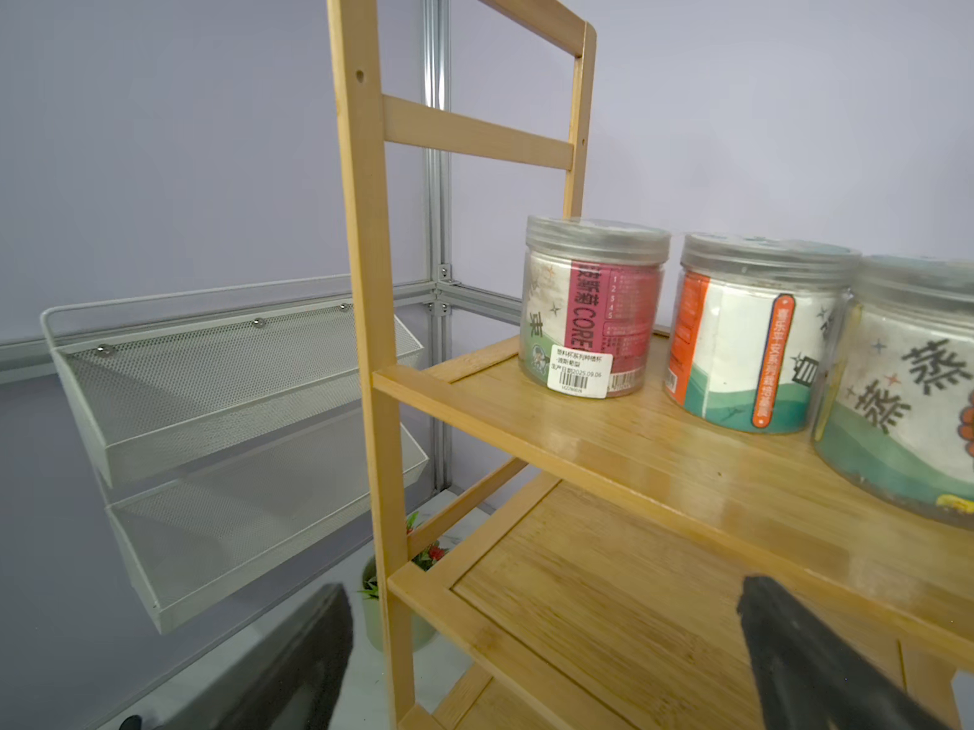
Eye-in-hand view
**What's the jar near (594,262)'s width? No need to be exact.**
7 centimeters

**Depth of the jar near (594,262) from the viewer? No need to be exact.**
21 centimeters

